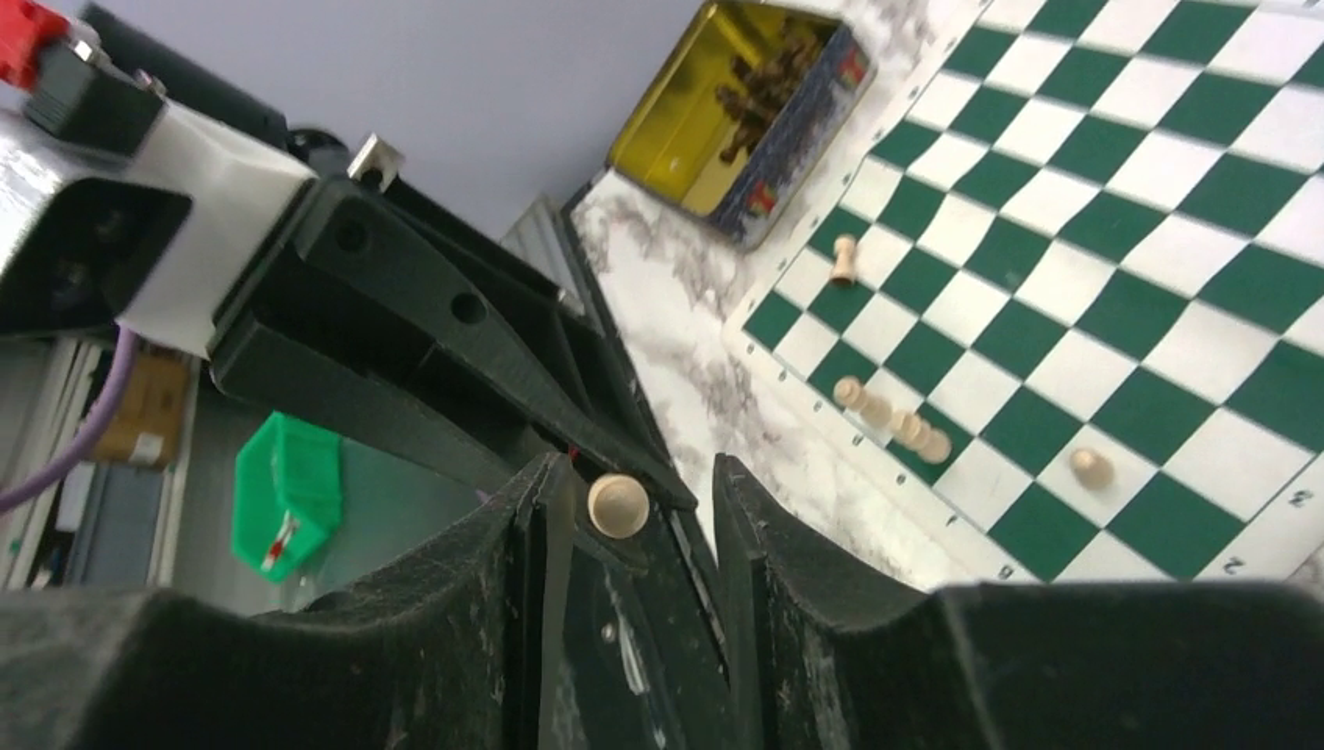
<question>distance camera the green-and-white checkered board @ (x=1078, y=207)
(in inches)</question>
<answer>14.5 in</answer>
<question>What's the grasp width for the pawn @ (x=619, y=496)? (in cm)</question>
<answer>1.5 cm</answer>
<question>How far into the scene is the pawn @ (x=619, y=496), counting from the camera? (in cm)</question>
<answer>17.1 cm</answer>
